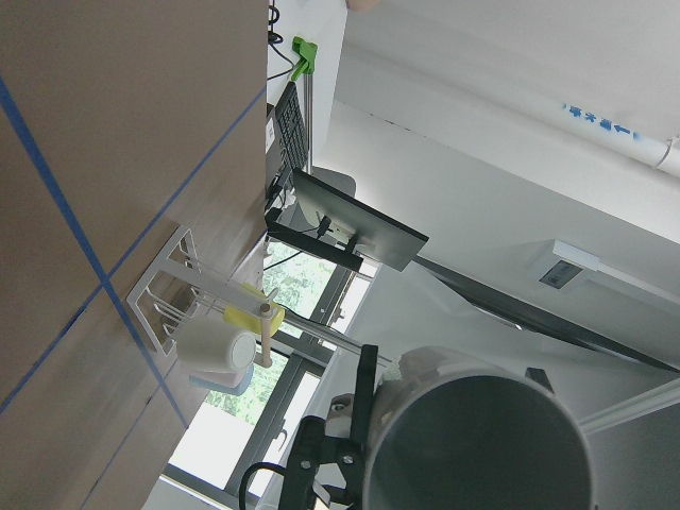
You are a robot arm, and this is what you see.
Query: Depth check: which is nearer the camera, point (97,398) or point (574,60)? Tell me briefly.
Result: Point (97,398) is closer to the camera.
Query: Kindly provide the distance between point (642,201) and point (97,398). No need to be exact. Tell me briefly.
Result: roughly 244 centimeters
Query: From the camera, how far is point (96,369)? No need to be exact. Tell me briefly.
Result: Depth: 64 centimeters.
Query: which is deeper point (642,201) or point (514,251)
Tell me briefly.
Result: Probably point (514,251).
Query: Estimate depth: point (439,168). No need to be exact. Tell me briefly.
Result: Looks like 246 centimeters.
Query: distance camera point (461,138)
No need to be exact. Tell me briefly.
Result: Close to 236 centimeters.
